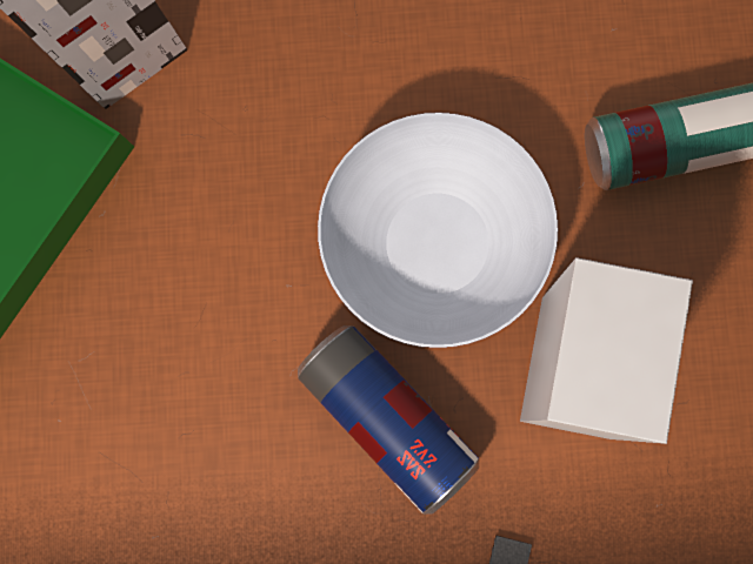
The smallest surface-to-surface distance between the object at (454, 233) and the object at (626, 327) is 0.5 centimeters.
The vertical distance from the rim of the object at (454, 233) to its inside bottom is 5.4 centimeters.
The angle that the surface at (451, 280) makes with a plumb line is 90°.
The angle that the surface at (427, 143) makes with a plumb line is 39°.
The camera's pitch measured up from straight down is 9°.
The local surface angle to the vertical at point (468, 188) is 57°.
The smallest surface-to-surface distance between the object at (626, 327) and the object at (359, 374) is 3.9 centimeters.
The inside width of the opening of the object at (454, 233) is 15.9 centimeters.
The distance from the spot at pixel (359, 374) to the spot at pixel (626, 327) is 19.5 centimeters.
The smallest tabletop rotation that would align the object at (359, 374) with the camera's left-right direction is 47°.
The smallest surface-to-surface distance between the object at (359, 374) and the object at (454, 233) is 1.1 centimeters.
